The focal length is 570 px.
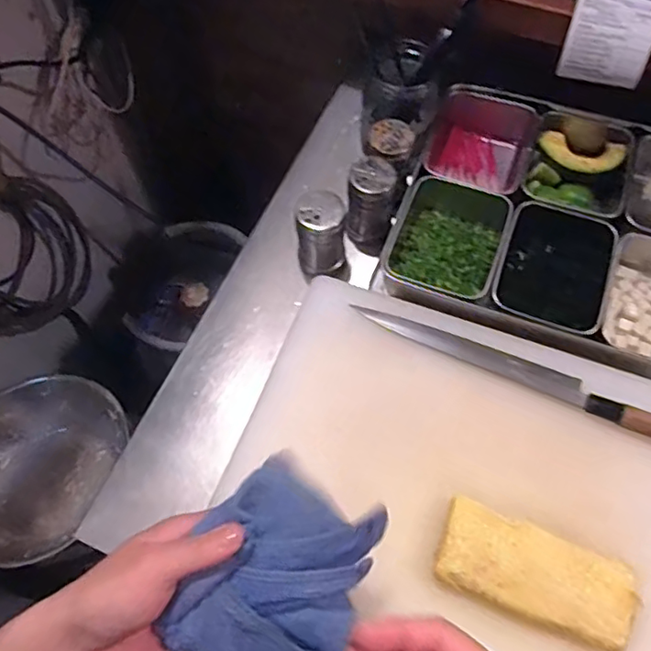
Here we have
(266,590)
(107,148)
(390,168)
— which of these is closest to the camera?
(266,590)

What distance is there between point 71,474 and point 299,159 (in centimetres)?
56.2

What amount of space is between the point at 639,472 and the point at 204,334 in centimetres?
43.0

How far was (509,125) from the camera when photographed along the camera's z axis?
2.286ft

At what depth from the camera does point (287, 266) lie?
25.19 inches

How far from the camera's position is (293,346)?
1.788 feet

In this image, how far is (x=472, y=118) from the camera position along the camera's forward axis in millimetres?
696

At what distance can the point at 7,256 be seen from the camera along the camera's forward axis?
3.045 feet

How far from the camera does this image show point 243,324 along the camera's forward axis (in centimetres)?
62.1

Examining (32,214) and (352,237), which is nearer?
(352,237)

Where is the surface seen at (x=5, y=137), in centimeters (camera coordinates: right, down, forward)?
(-49.0, -28.9, 87.9)

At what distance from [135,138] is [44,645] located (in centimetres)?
92.5

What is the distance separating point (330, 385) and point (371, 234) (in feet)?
0.68

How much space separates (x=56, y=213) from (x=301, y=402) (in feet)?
2.19

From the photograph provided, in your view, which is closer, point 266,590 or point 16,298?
point 266,590

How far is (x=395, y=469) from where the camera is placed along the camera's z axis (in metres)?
0.53

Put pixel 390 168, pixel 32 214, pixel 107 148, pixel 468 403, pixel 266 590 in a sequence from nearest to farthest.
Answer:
pixel 266 590
pixel 468 403
pixel 390 168
pixel 32 214
pixel 107 148

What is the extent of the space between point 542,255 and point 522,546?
1.069ft

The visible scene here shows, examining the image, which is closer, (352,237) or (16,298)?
(352,237)

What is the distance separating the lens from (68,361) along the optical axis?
1.17 metres

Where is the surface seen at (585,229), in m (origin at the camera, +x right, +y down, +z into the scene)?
(0.284, -0.105, 0.626)

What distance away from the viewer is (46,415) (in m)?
0.86

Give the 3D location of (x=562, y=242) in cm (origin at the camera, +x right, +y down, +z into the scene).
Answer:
(26.2, -9.2, 63.4)
